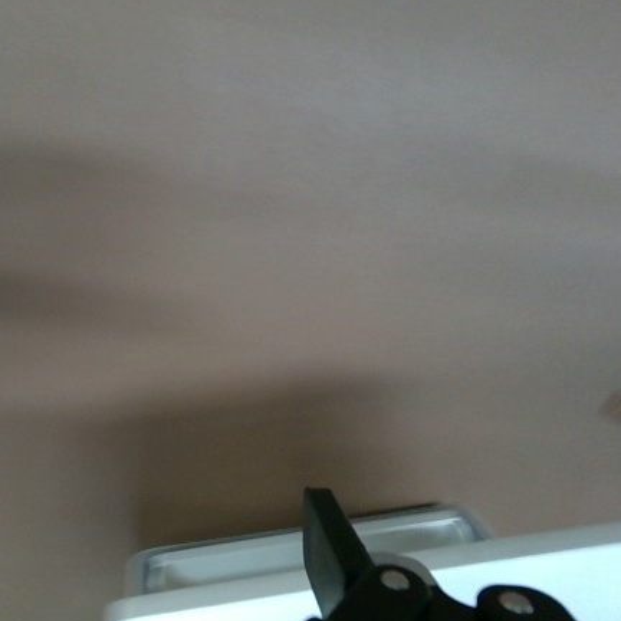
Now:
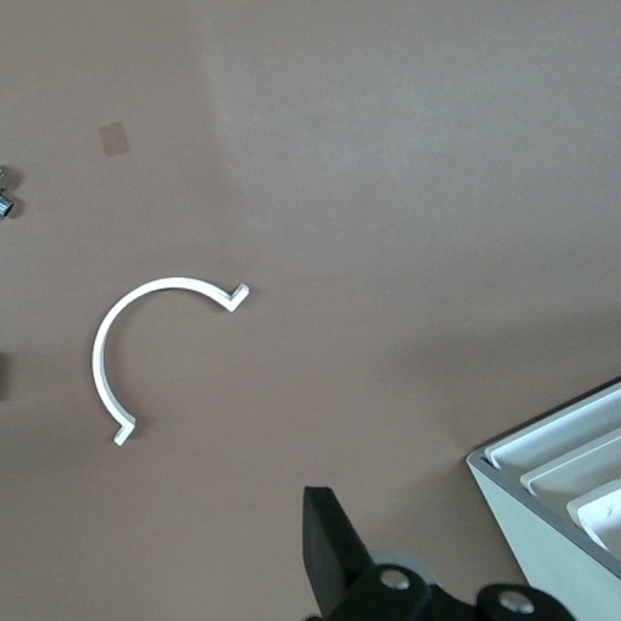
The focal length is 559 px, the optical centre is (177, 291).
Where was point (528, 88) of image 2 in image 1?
[374, 142]
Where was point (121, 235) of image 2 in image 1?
out of view
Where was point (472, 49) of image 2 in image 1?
[323, 57]
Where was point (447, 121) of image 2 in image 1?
[254, 145]
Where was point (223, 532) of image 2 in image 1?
out of view
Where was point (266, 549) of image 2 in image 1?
out of view
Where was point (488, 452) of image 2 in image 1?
[156, 557]
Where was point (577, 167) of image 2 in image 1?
[391, 268]
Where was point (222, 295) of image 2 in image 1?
out of view
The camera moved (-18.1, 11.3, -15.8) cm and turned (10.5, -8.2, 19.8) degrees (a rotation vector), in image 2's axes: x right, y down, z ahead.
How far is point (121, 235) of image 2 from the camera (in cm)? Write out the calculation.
Match in image 1: out of view, so can't triangulate
Depth by eye ≈ 54.4 cm
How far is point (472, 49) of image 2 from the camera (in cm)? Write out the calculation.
Match in image 1: (323, 57)
Lens distortion: small
Corrected for the turn = (323, 57) rotated by (-10.5, 8.2, -19.8) degrees = (328, 115)
Parallax in x = 328 − 472 = -144 px
Pixels from centre = 328 − 177 = 151 px
Depth = (focal length × move right − pixels from centre × move ahead) ÷ parallax = (559 × (-18.1) − 151 × (-15.8)) ÷ (-144) = (-10117.9 − (-2385.8)) ÷ (-144) = -7732.1 ÷ (-144) = 53.7 cm
